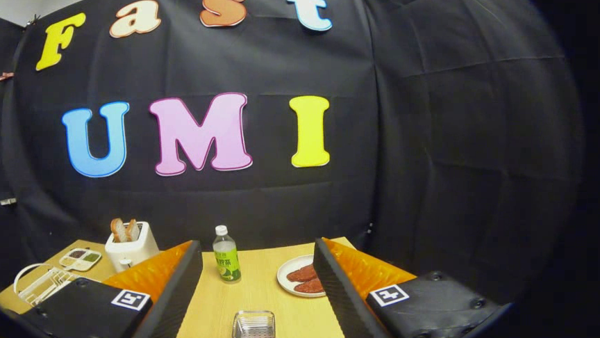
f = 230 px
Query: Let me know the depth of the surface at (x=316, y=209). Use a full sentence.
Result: The surface at (x=316, y=209) lies at roughly 35.0 inches from the camera.
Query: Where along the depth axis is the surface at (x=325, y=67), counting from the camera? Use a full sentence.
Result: From where the picture was taken, the surface at (x=325, y=67) is about 32.2 inches away.
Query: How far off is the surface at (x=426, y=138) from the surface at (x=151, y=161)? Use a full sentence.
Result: Between the surface at (x=151, y=161) and the surface at (x=426, y=138), the distance is 39.0 inches.
